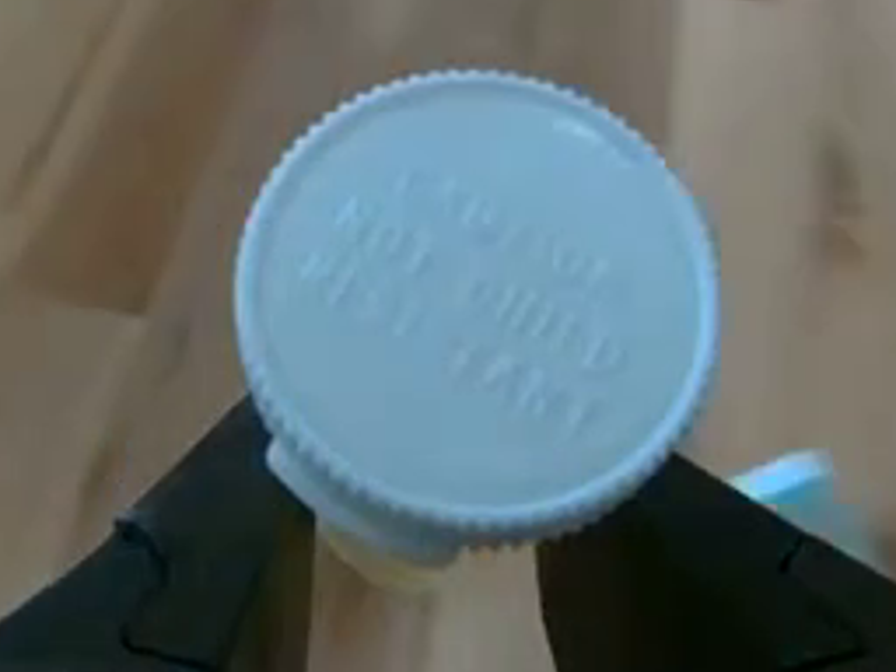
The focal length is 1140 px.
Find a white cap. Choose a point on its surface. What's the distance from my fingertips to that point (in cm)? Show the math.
Where the fingertips would meet: pixel (442, 446), depth ~ 11.0 cm
White cap: pixel (474, 257), depth ~ 6.7 cm
Ahead = object depth - fingertip depth = 6.7 - 11.0 = -4.3 cm
Right of the fingertips ~ -0.2 cm
Down from the fingertips ~ -1.9 cm
Total distance = sqrt(ahead**2 + right**2 + down**2) = sqrt((-4.3)**2 + (-0.2)**2 + (-1.9)**2) = 4.7 cm
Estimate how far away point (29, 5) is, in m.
0.35
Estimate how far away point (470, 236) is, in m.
0.07
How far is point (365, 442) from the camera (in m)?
0.06
